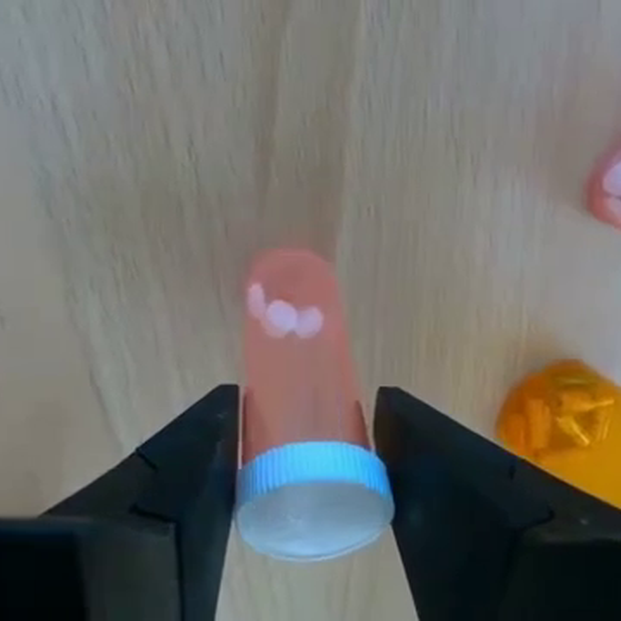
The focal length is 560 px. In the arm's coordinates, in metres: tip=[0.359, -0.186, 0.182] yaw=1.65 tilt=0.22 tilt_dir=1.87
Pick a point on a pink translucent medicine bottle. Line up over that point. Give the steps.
Pink translucent medicine bottle: pixel (295, 373)
Going straight down, the gripper lands at: (312, 412)
Gap right in the picture ~ -0.003 m
Gap up in the picture ~ 0.006 m
Picture right, in the arm's axes = (cos(yaw), sin(yaw)) = (cos(1.65), sin(1.65)) = (-0.079, 0.997)
Picture up, in the arm's axes = (-sin(yaw), cos(yaw)) = (-0.997, -0.079)
Move = gap right * picture right + gap up * picture up = -0.003 * (-0.079, 0.997) + 0.006 * (-0.997, -0.079) = (-0.006, -0.003) m
New position = tip + move = (0.359, -0.186) + (-0.006, -0.003) = (0.353, -0.189) m
Length of the move = sqrt((-0.006)**2 + (-0.003)**2) = 0.007 m
Lined up before moving (within 0.02 m)? 0.007 < 0.02, so yes
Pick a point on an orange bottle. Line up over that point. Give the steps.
Orange bottle: pixel (601, 439)
Going straight down, the gripper lands at: (312, 412)
Gap right in the picture ~ 0.089 m
Gap up in the picture ~ -0.028 m
Picture right, in the arm's axes = (cos(yaw), sin(yaw)) = (cos(1.65), sin(1.65)) = (-0.079, 0.997)
Picture up, in the arm's axes = (-sin(yaw), cos(yaw)) = (-0.997, -0.079)
Move = gap right * picture right + gap up * picture up = 0.089 * (-0.079, 0.997) + (-0.028) * (-0.997, -0.079) = (0.021, 0.091) m
New position = tip + move = (0.359, -0.186) + (0.021, 0.091) = (0.380, -0.095) m
Length of the move = sqrt(0.021**2 + 0.091**2) = 0.093 m
Lined up before moving (within 0.02 m)? 0.093 >= 0.02, so no
